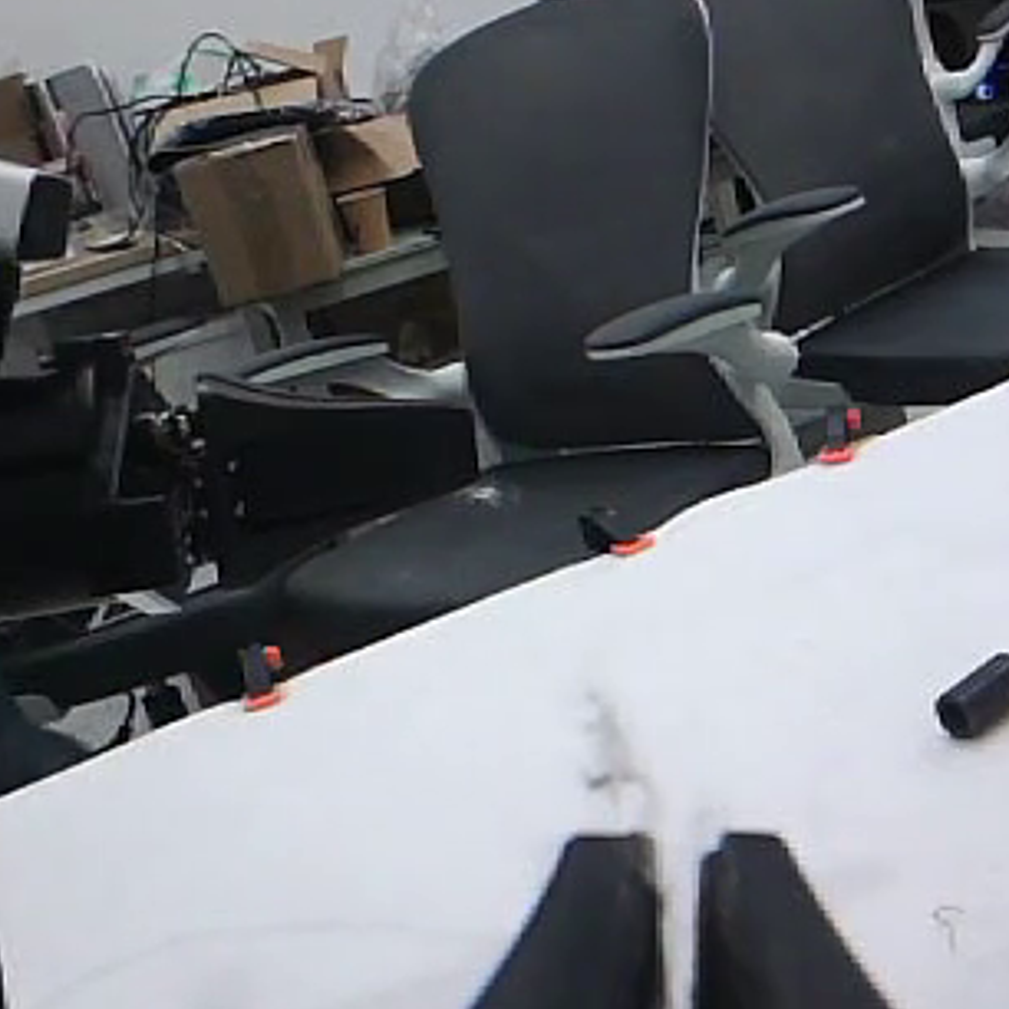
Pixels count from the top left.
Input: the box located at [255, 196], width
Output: ~19.0 cm
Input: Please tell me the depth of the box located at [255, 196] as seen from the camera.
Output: ~226.6 cm
